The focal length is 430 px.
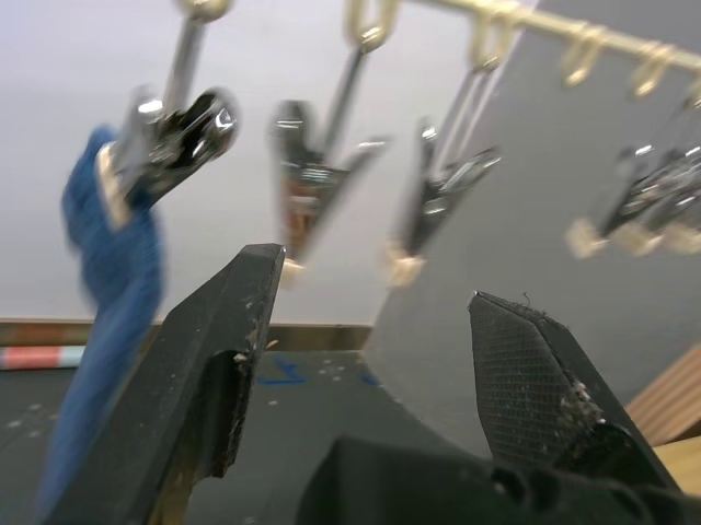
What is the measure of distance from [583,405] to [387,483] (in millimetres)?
36

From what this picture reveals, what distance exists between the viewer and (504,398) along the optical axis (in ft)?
0.28

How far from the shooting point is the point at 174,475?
0.189 feet

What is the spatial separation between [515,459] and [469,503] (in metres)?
0.03

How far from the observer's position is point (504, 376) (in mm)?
85

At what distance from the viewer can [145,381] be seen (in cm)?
6.1

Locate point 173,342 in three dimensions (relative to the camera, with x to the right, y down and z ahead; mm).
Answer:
(-26, 12, 65)

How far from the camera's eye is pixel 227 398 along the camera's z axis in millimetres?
68

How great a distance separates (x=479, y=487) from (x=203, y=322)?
46mm

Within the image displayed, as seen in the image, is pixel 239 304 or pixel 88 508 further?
pixel 239 304

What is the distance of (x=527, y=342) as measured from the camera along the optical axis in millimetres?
82

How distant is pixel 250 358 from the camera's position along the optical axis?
2.61 inches

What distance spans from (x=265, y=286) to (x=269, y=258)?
0.01 m

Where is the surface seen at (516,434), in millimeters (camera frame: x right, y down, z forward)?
(31, 32, 78)

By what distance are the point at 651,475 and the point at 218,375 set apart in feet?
0.22

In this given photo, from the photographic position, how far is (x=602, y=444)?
6.4 centimetres

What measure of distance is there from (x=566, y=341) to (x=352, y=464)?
1.95 inches

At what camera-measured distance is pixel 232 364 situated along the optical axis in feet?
0.22

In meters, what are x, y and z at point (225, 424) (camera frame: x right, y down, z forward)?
(-0.020, 0.027, 0.070)

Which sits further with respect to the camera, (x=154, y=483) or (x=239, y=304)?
(x=239, y=304)
